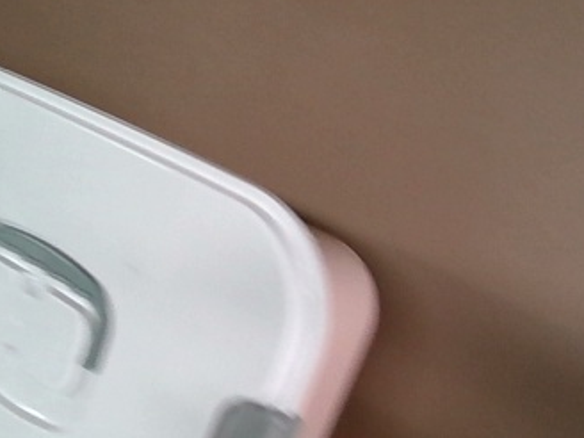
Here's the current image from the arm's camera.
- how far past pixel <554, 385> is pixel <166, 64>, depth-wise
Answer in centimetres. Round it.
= 15
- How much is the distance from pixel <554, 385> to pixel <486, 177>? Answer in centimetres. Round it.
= 13
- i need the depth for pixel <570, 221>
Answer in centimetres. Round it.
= 39
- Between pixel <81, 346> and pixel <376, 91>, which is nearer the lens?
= pixel <81, 346>
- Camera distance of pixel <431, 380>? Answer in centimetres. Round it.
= 43
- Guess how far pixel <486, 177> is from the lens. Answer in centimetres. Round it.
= 42
